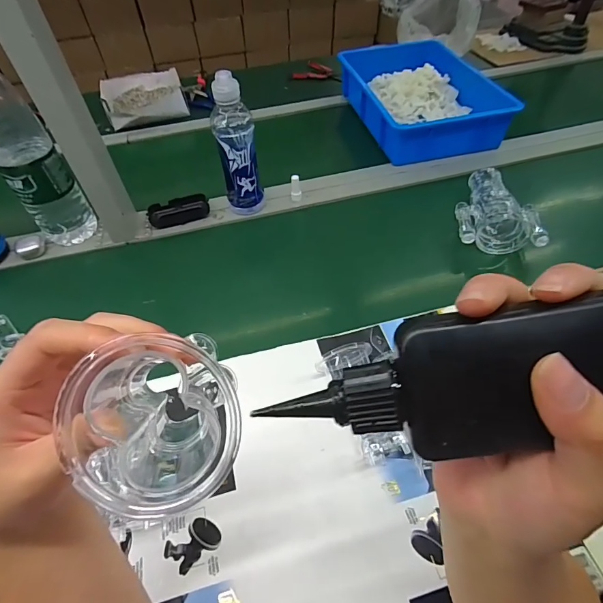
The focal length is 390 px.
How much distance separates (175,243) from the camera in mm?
736

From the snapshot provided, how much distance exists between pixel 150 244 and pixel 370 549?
605 mm

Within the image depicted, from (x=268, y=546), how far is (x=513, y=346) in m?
0.355

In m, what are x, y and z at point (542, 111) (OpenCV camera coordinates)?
(0.814, -0.641, 1.303)

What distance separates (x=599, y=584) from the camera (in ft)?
1.176

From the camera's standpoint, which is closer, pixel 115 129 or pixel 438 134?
pixel 438 134

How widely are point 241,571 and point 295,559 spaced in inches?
2.09

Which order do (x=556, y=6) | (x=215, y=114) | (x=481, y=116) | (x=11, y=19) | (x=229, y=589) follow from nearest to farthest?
(x=229, y=589), (x=11, y=19), (x=215, y=114), (x=481, y=116), (x=556, y=6)

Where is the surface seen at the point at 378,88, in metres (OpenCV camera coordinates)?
(0.191, -0.530, 0.960)

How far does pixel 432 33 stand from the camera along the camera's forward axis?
3.729 ft

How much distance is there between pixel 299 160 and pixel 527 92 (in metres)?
0.855

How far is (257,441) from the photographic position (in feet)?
1.444

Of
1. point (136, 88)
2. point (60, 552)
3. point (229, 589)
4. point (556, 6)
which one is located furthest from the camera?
point (556, 6)

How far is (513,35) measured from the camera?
1225 millimetres

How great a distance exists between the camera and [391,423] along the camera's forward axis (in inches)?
5.45

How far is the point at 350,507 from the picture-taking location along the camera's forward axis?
398 mm

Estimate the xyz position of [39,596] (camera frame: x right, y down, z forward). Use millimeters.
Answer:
(-152, 172, 225)

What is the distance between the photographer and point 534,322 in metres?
0.130

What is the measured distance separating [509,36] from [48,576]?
163.4 centimetres

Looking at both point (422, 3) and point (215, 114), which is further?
point (422, 3)

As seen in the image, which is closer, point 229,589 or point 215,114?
point 229,589

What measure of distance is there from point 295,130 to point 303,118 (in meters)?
0.036

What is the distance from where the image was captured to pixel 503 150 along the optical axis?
0.843 meters
